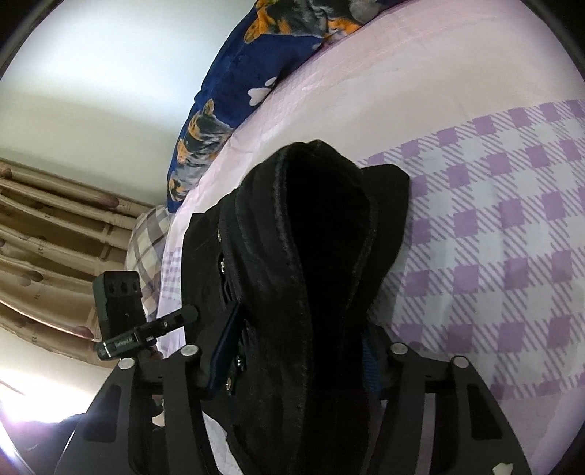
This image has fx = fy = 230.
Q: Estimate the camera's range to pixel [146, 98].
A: Roughly 0.427 metres
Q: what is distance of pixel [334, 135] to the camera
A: Roughly 0.170 metres
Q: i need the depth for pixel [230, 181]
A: Roughly 0.345 metres
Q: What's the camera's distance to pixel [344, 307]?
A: Roughly 0.093 metres
